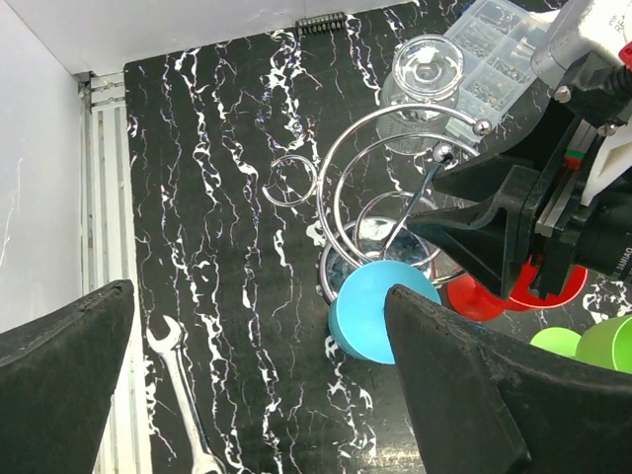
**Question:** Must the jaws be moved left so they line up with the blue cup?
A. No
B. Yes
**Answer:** A

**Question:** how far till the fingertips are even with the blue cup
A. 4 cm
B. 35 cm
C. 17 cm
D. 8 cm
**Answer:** D

